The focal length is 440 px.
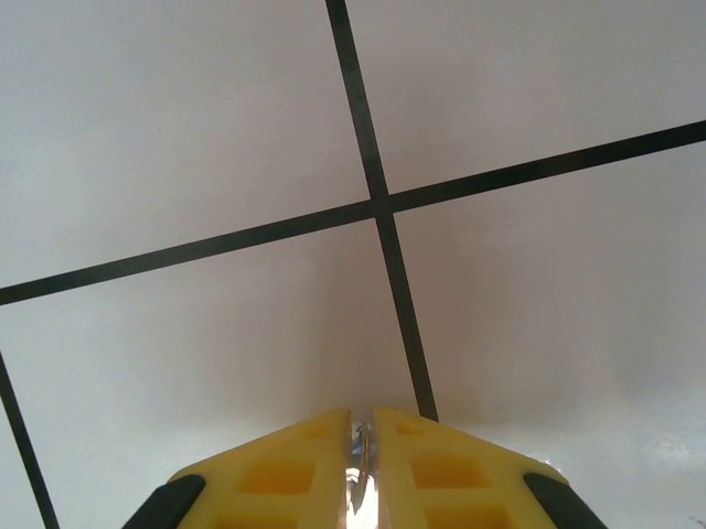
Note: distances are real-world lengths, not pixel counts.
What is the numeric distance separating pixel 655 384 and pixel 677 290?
0.021 m

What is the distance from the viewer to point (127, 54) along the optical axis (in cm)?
9.4

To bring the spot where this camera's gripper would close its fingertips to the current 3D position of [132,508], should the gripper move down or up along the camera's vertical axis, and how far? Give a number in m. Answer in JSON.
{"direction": "down", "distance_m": 0.026}

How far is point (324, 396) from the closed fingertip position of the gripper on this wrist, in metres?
0.013

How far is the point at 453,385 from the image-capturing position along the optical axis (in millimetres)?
98

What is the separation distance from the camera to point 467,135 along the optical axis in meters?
0.091

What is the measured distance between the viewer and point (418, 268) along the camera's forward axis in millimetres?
95

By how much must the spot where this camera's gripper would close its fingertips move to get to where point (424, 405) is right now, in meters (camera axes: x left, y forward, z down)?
(-0.014, 0.006, -0.003)

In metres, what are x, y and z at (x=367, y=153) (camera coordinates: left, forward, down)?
(-0.003, 0.093, -0.025)

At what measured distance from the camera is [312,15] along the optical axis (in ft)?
0.295

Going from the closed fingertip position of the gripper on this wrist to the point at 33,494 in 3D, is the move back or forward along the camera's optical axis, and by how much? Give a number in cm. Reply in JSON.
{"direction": "forward", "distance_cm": 1.7}

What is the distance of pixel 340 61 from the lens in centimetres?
9.1

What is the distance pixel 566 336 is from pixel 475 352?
0.020 metres

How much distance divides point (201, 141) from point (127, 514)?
9.4 centimetres

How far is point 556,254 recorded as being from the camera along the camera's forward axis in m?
0.093

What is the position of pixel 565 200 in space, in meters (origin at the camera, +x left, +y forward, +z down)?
(-0.045, 0.091, -0.015)

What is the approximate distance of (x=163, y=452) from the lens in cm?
10.6

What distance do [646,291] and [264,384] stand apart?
0.285ft

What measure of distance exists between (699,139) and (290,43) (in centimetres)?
8.6

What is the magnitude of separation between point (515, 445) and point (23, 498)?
4.86 inches

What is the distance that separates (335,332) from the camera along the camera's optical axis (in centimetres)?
9.9

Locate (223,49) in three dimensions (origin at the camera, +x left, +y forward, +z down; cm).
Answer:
(2.8, 9.2, -4.7)
